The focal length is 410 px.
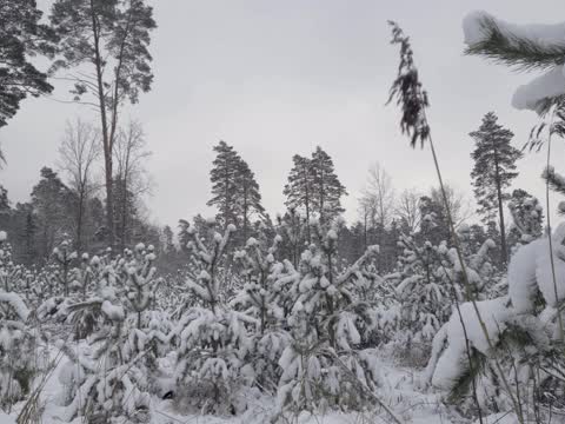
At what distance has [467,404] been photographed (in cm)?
488

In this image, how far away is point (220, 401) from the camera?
18.6 feet

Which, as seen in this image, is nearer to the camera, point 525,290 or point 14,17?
point 525,290

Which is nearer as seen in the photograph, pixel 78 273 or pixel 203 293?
pixel 203 293

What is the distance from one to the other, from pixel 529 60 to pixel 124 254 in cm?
1429

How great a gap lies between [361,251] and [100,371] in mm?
38433

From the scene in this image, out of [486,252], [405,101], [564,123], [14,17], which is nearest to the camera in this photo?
[405,101]

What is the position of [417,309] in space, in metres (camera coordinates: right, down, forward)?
(2.94, 2.13, 9.20)

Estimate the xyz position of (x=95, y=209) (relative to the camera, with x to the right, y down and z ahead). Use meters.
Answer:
(-17.47, -0.27, 37.75)

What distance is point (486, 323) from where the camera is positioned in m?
1.62

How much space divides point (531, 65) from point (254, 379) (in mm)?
4842

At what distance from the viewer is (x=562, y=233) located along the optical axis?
1.91m

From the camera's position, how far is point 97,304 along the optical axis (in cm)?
450

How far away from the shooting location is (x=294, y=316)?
19.9 feet

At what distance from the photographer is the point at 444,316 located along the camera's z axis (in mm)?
8882

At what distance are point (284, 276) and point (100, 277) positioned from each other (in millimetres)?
6744

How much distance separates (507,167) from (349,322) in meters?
29.1

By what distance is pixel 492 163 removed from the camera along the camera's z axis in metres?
30.4

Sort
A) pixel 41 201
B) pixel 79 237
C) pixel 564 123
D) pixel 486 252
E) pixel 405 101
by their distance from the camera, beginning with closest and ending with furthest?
pixel 405 101 → pixel 564 123 → pixel 486 252 → pixel 79 237 → pixel 41 201

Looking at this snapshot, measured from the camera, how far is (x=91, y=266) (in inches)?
496

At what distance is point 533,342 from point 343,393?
3.87m

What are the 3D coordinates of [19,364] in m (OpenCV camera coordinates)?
(-3.39, 1.97, 5.15)

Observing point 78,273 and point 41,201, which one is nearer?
point 78,273
